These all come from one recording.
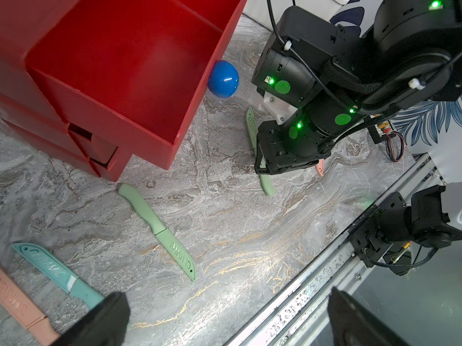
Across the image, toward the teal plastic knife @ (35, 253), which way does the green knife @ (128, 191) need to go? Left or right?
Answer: left
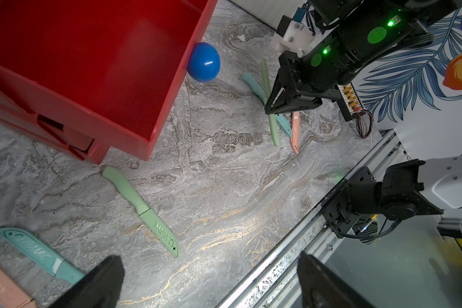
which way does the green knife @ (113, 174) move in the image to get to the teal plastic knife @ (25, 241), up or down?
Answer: down
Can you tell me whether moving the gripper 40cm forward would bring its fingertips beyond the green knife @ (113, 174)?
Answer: Yes.
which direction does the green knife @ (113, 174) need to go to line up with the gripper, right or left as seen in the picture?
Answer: right
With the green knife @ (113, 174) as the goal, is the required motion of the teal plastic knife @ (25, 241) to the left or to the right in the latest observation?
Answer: right
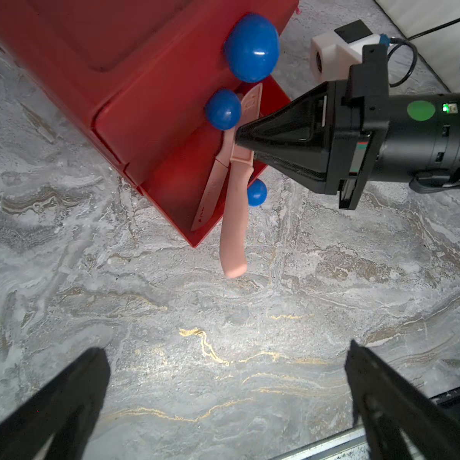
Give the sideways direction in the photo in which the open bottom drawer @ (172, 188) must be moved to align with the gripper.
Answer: right
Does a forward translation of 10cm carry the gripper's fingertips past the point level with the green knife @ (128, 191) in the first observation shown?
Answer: No.
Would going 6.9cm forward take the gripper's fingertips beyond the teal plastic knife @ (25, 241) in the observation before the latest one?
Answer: No.
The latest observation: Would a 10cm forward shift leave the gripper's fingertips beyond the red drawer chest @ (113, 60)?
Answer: Yes.
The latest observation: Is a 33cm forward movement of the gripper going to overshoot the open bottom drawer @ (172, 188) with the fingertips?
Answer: Yes.
